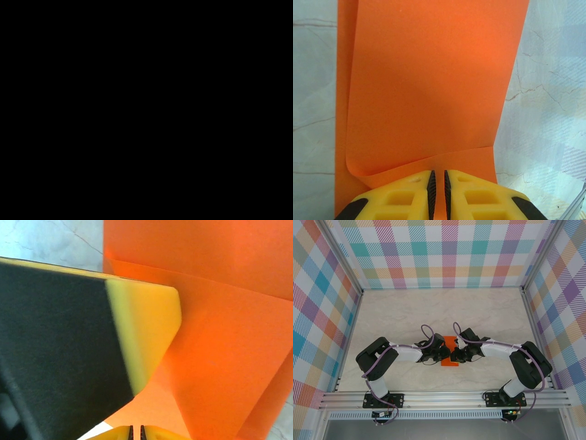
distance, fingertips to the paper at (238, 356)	5.2 centimetres
